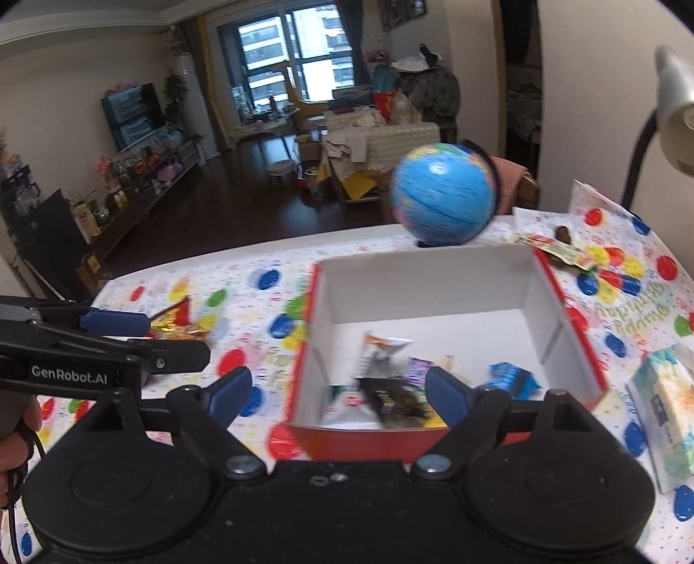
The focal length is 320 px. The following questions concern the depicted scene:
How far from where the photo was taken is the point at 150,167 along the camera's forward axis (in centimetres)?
296.2

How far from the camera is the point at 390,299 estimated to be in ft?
1.367

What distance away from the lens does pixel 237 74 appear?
3823mm

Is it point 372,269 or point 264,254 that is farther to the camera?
point 264,254

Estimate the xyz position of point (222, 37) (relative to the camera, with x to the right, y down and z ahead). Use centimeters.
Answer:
(-173.9, -379.7, 339.1)

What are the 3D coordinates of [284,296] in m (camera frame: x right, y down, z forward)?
(-0.090, 0.002, 0.517)

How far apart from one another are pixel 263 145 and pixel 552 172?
388.2cm

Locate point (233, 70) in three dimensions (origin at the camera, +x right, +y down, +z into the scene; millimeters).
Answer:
(-1605, -3352, 3775)

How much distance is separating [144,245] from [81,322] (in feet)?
9.233

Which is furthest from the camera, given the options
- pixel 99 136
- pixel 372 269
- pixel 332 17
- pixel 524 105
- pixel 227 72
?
pixel 227 72

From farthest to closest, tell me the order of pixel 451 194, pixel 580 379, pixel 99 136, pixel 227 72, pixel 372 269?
pixel 227 72
pixel 99 136
pixel 372 269
pixel 451 194
pixel 580 379

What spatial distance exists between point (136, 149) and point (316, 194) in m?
2.461

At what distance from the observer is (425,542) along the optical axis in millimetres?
37

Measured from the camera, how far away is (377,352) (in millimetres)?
334

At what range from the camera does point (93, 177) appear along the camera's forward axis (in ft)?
7.615

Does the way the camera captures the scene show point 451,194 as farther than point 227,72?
No

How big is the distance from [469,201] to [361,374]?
22.8 cm

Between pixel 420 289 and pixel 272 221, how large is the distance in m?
2.087

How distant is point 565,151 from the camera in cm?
76.3

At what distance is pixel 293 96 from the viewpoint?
3.868 metres

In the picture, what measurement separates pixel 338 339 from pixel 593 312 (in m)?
0.381

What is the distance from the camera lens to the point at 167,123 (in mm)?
3473

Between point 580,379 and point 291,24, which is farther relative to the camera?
point 291,24
